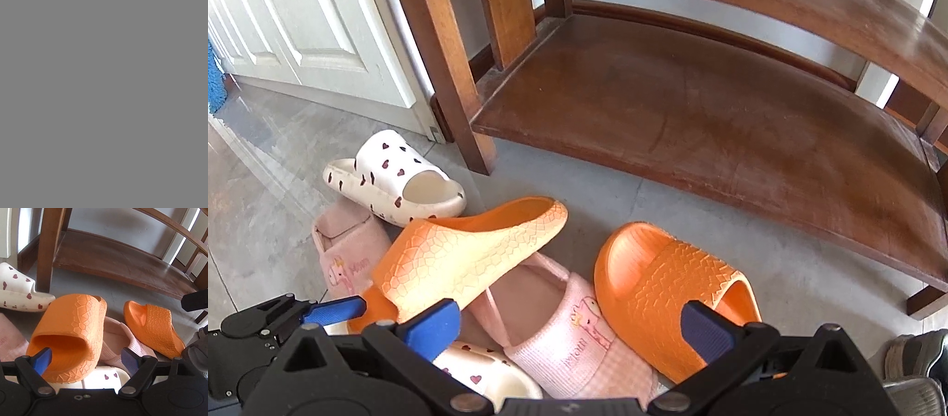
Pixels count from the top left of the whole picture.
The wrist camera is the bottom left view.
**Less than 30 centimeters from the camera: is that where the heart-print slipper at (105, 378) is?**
Yes

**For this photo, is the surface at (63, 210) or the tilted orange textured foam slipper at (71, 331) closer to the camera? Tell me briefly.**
The tilted orange textured foam slipper at (71, 331) is closer.

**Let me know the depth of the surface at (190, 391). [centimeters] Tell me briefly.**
Looks like 5.2 centimeters.

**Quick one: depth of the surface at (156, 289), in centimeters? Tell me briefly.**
I'd estimate 37.9 centimeters.

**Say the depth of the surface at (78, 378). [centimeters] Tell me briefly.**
The camera is 14.0 centimeters from the surface at (78, 378).

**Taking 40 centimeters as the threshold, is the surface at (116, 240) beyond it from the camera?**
Yes

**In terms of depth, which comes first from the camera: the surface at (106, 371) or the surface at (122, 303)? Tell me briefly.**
Should be the surface at (106, 371).

